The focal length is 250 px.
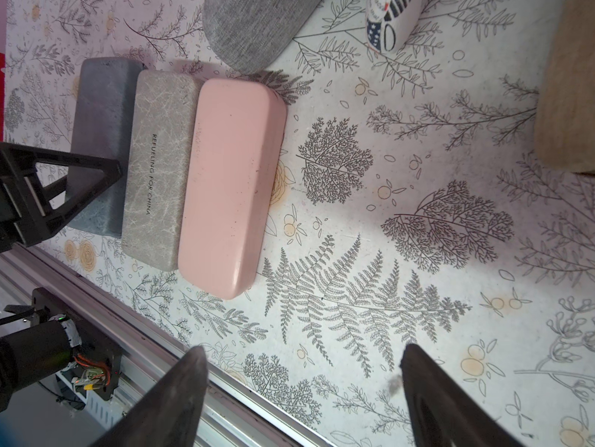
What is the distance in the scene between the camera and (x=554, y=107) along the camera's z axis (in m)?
0.12

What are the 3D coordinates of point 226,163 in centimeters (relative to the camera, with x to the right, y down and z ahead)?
(-5.8, -4.6, 20.8)

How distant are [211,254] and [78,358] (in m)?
0.24

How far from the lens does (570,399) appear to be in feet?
0.51

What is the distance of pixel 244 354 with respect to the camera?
228 mm

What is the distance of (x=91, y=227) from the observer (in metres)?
0.27

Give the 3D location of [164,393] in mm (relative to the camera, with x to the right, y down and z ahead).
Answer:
(-37, 45, 72)

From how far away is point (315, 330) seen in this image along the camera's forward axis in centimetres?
20.3

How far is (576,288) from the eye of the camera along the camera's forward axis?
14.9 centimetres

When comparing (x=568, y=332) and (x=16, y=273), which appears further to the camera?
(x=16, y=273)

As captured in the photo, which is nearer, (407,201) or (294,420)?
(407,201)

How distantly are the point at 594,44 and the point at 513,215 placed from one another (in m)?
0.09

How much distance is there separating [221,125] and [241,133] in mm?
22

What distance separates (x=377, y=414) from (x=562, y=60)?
23.2 centimetres

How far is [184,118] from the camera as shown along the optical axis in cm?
22.3

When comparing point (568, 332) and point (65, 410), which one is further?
point (65, 410)

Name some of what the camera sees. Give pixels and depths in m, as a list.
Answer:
- grey case (158,170): 0.238 m
- pink case (231,185): 0.208 m

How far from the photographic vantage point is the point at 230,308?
228 mm
